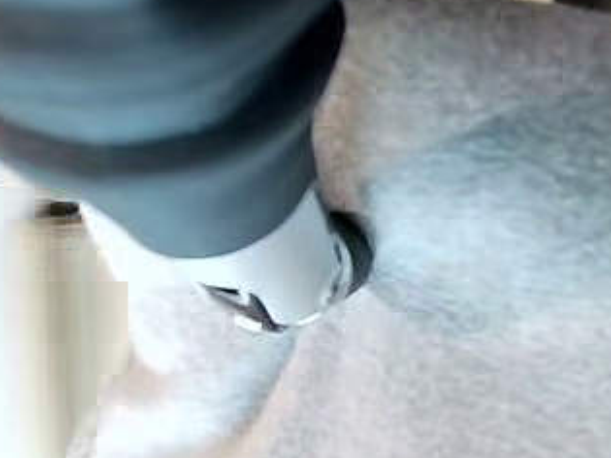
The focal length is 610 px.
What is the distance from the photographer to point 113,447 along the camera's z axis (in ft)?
0.481

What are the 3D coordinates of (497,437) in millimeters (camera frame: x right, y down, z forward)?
(37, 40, 115)

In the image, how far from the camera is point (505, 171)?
0.110 m

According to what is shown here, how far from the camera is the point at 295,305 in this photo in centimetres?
9.9

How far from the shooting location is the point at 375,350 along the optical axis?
12.5 centimetres

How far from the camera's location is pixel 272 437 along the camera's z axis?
133mm

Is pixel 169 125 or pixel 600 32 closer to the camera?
pixel 169 125

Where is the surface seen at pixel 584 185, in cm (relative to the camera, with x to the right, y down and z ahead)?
(5.0, -0.8, 10.6)

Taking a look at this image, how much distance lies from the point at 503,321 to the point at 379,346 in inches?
1.02

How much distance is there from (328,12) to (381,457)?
9.0 cm

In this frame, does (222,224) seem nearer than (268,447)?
Yes

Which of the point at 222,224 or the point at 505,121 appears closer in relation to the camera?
the point at 222,224

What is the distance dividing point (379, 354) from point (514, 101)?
5.7 cm

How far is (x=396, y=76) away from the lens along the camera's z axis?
0.118 metres

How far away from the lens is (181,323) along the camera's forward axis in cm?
13.1

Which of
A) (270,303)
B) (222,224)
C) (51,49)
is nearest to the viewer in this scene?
(51,49)

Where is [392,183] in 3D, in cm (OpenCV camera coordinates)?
(1.7, -0.9, 12.0)

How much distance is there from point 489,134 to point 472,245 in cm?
2.1

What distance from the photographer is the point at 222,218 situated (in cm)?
7.3

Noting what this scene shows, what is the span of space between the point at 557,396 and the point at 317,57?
81mm

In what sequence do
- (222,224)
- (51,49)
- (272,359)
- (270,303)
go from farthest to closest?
(272,359)
(270,303)
(222,224)
(51,49)

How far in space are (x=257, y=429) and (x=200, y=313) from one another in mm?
29

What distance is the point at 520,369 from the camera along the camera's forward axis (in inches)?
4.48
